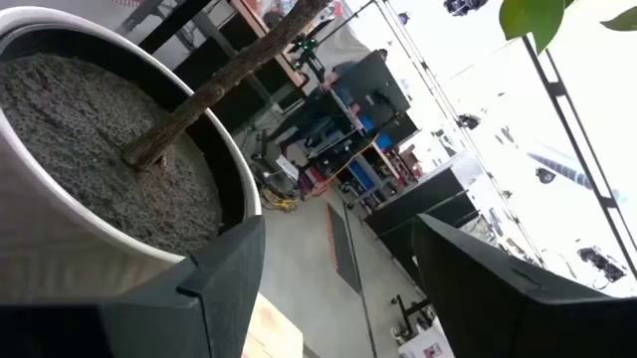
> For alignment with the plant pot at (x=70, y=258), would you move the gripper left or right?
left
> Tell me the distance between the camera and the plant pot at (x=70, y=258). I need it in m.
0.104
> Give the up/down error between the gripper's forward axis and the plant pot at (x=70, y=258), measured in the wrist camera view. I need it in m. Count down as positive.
0.006
